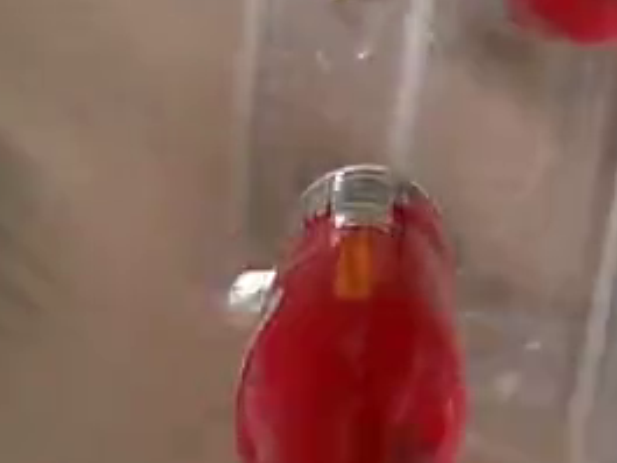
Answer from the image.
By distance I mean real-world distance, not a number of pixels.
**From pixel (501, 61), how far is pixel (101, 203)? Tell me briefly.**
Approximately 209mm.

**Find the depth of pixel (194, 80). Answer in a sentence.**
The depth is 444mm.

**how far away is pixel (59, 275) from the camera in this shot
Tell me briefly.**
471mm, roughly.

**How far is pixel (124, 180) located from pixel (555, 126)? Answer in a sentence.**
I'd say 214mm.

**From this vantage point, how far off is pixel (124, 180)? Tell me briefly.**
457mm from the camera.

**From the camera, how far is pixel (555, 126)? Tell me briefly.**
Estimated at 434mm.

